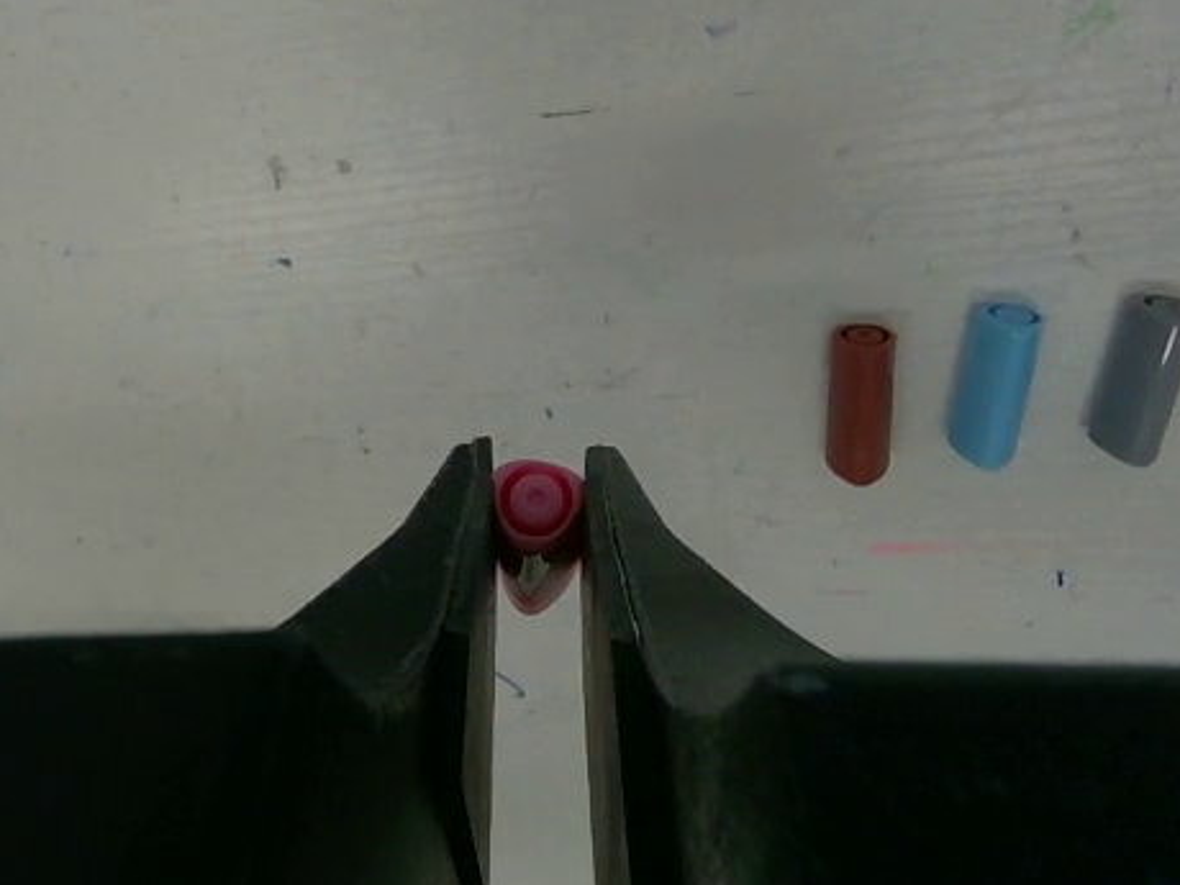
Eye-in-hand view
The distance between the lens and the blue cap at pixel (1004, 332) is 0.18 m.
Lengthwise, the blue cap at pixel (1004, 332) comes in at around 0.03 m.
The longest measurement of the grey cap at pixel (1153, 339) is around 0.03 m.
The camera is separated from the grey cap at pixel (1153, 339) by 0.18 m.
